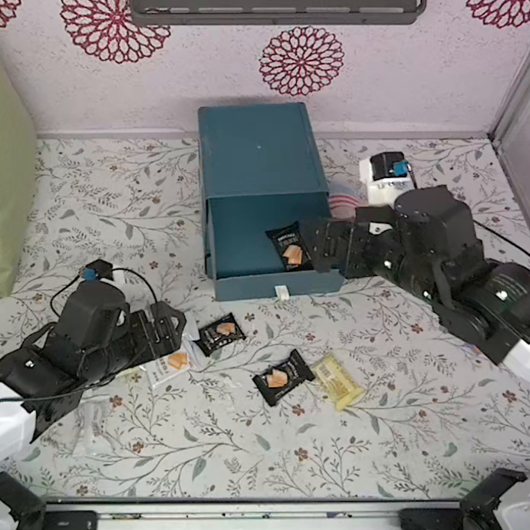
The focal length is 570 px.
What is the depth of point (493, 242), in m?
1.070
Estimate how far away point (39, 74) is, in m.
1.164
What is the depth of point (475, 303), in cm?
51.5
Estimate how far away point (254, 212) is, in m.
0.919
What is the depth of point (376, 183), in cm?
66.0
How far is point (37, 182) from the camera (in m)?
1.172
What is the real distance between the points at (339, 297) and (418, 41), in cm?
52.6
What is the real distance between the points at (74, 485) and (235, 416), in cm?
25.0
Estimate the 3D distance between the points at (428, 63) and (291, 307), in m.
0.579
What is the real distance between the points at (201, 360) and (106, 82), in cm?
59.6
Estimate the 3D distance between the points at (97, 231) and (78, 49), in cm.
35.8
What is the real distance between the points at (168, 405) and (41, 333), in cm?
31.5
